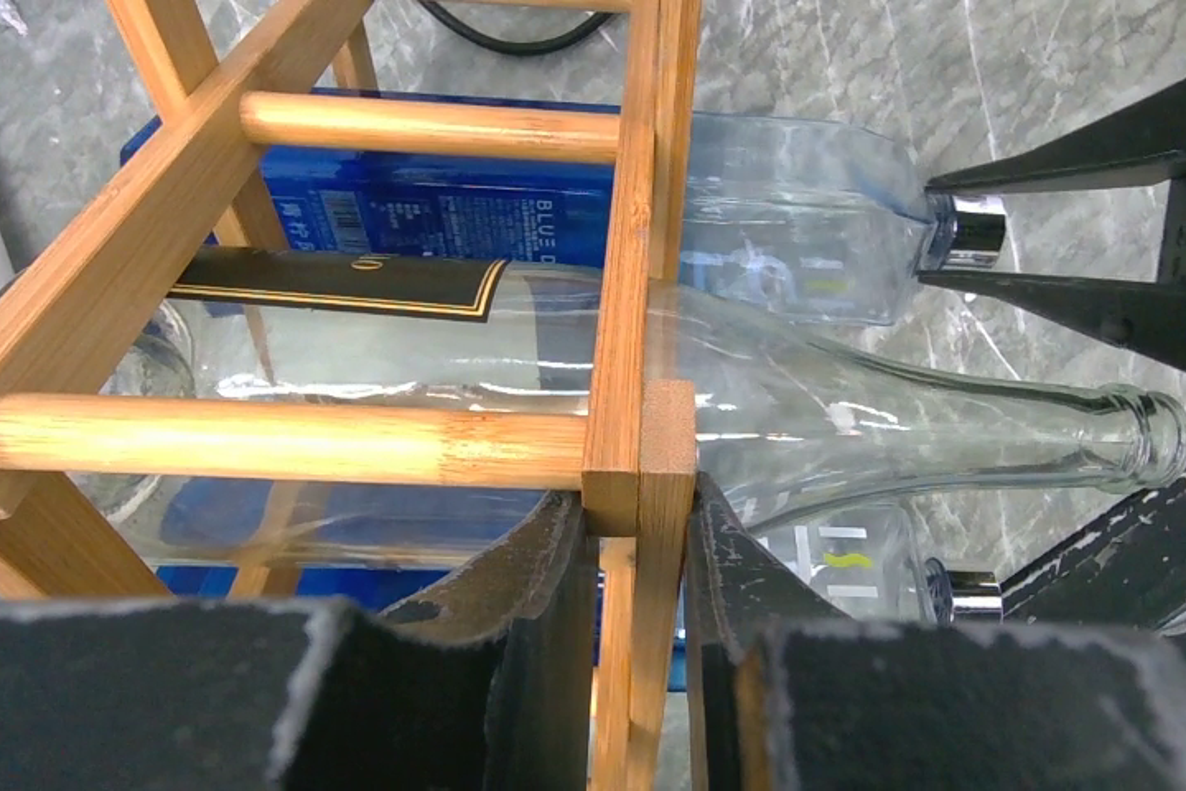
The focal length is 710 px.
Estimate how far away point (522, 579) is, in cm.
8.7
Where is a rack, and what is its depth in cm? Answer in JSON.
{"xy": [236, 106], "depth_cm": 17.4}
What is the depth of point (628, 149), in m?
0.16
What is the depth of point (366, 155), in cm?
22.8
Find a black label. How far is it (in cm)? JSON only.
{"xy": [333, 280], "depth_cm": 16.3}
